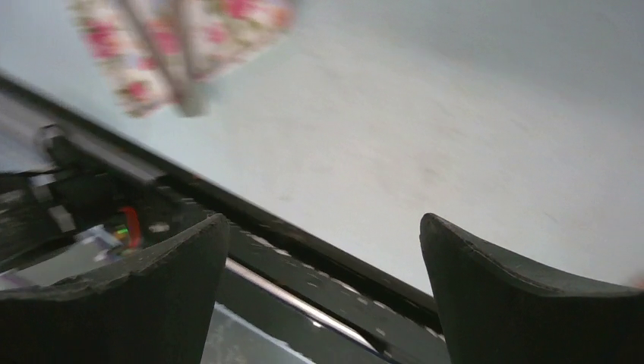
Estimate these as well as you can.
Prompt: I need the depth offset of the spot at pixel (326, 249) relative to the spot at pixel (165, 318), please.
(A) 23.5cm
(B) 16.4cm
Response: (A)

Prompt: I need the depth offset of the spot at pixel (453, 172) relative to the spot at pixel (556, 296), please.
(A) 19.7cm
(B) 9.0cm
(C) 4.1cm
Response: (A)

Prompt: Estimate depth: the spot at pixel (618, 19).
(A) 19.6cm
(B) 86.4cm
(C) 41.2cm
Response: (A)

Prompt: The spot at pixel (74, 74) is how far from the camera?
(A) 7.6cm
(B) 36.7cm
(C) 16.7cm
Response: (B)

Prompt: Find the depth of the spot at pixel (118, 62).
(A) 21.0cm
(B) 33.5cm
Response: (B)

